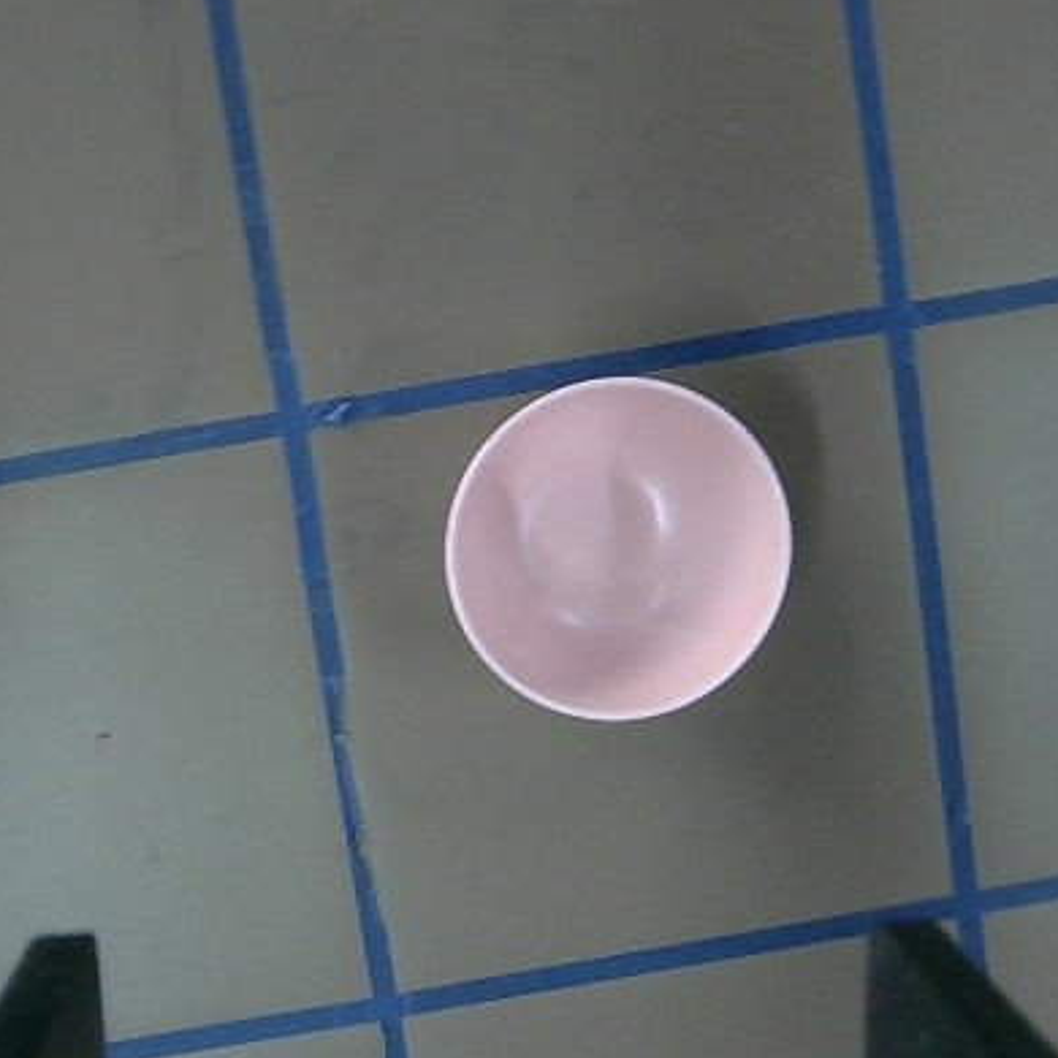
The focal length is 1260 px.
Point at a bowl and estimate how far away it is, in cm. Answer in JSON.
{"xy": [622, 527], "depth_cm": 48.4}
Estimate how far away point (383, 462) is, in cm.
48.4
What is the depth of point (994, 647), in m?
0.494
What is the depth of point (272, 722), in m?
0.493
